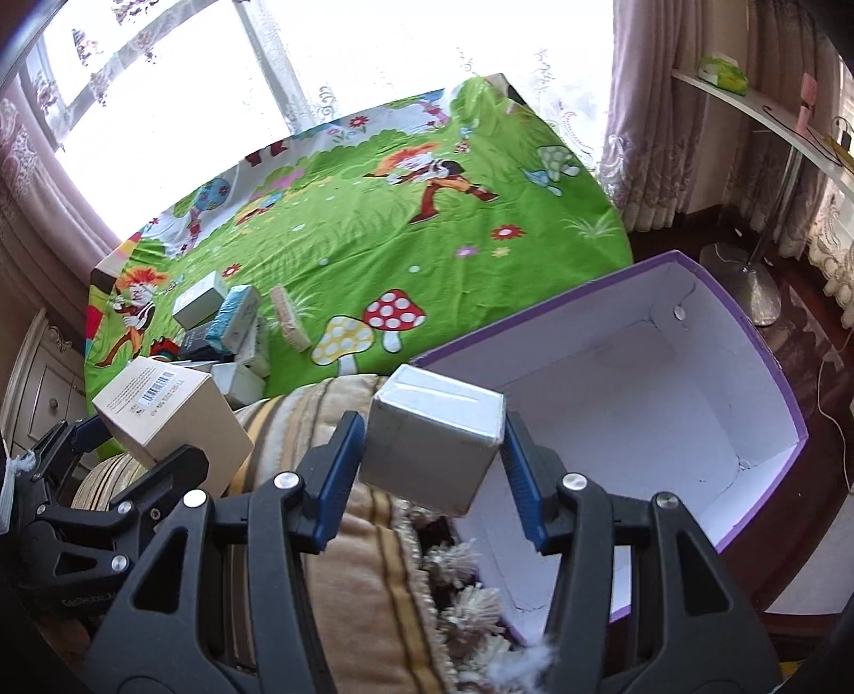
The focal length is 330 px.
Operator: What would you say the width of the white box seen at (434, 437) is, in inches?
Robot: 1.6 inches wide.
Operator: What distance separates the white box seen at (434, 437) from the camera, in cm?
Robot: The camera is 9.8 centimeters from the white box seen at (434, 437).
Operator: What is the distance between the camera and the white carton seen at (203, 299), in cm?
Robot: Estimated at 36.2 centimeters.
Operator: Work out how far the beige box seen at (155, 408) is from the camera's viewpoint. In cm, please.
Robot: It's roughly 10.3 centimeters from the lens.
